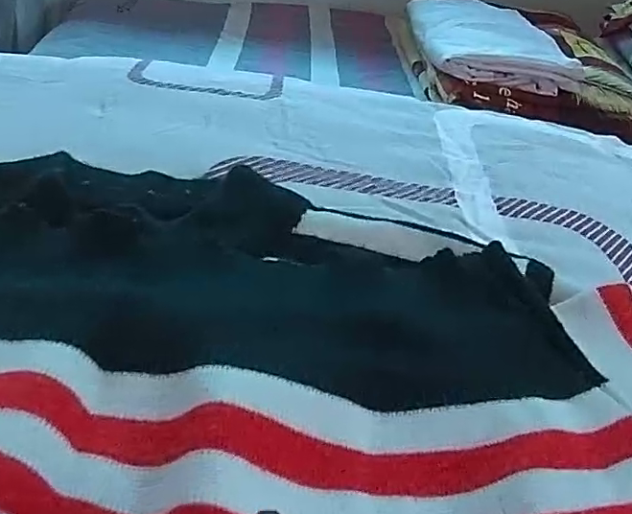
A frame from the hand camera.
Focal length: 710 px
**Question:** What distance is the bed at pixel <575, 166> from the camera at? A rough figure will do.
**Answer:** About 19 in

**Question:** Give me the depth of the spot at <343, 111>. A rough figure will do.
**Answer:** About 19 in

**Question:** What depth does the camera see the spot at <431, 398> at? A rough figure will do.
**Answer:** About 10 in

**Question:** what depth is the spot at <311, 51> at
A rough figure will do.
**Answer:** About 61 in

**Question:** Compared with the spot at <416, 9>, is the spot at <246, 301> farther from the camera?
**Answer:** No

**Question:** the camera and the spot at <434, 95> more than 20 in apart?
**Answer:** Yes

